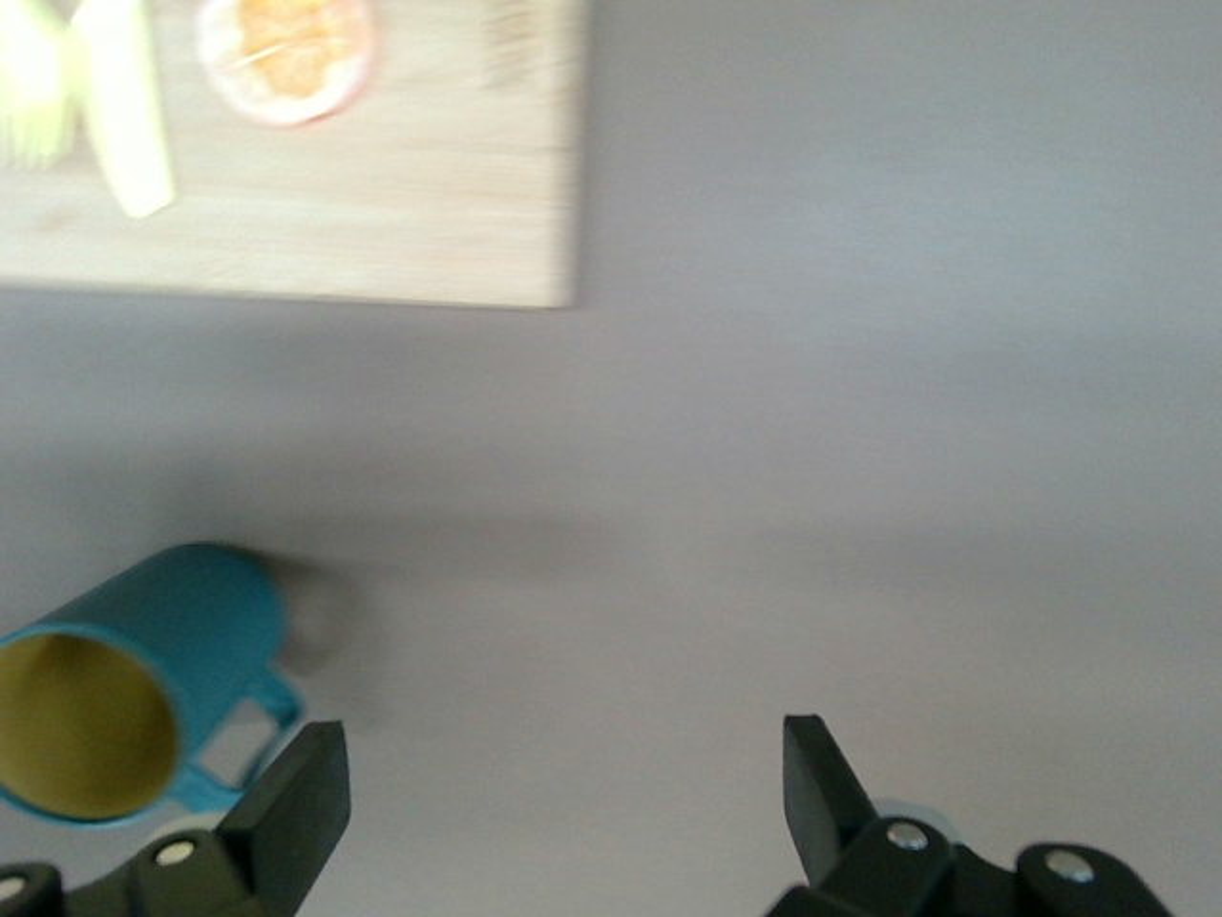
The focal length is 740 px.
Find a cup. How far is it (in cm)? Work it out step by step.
Location: (125, 679)
Edges: (125, 572), (157, 801)
Apparent size = √((157 − 125)² + (801 − 572)²) = 231 px
Physical size ≈ 9.4 cm
Depth = focal length × physical size ÷ apparent size = 740 × 9.4 ÷ 231 = 30.1 cm
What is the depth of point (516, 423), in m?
0.338
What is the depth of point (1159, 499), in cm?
35.4
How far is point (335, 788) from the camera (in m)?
0.143
